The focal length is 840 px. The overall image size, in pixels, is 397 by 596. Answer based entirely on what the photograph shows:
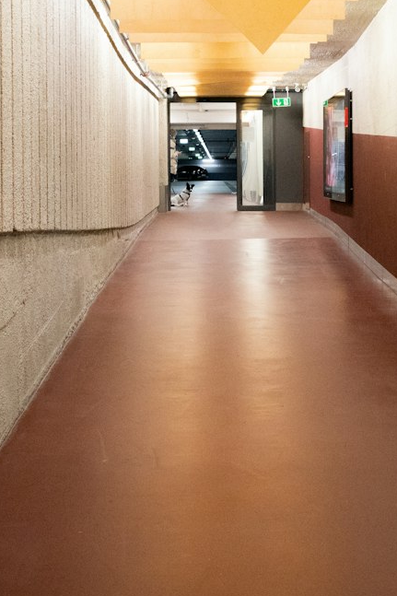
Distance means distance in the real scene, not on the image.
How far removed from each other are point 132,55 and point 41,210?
6565 mm

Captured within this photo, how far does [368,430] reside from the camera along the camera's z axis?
3.85 meters

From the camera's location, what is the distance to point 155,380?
4.71 m

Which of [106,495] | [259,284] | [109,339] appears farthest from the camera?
[259,284]

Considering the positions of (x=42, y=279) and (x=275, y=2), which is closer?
(x=275, y=2)

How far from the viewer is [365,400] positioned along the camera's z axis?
14.1 ft

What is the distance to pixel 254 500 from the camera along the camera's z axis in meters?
3.12

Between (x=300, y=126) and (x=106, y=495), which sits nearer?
(x=106, y=495)

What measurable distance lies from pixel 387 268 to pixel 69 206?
12.3 feet

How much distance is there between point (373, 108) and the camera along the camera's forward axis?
880 centimetres

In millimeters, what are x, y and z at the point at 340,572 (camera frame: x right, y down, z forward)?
(430, 817, 2595)

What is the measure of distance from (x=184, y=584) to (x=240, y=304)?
441cm

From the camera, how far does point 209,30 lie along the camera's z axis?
724 centimetres

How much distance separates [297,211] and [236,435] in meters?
13.6

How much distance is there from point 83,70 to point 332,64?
7.36 meters

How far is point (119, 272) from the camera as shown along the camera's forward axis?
28.9 feet

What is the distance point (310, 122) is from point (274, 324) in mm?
10430

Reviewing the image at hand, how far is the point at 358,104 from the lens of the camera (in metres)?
9.85

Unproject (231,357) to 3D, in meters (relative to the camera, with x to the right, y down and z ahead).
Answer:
(0.21, 0.35, 5.17)

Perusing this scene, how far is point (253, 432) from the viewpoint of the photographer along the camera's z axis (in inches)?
151

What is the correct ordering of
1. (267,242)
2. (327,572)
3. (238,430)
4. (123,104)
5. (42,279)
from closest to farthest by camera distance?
(327,572) < (238,430) < (42,279) < (123,104) < (267,242)

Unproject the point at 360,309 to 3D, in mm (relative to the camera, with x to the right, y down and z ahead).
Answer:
(1297, 81, 6679)

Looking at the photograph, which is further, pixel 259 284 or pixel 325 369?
pixel 259 284
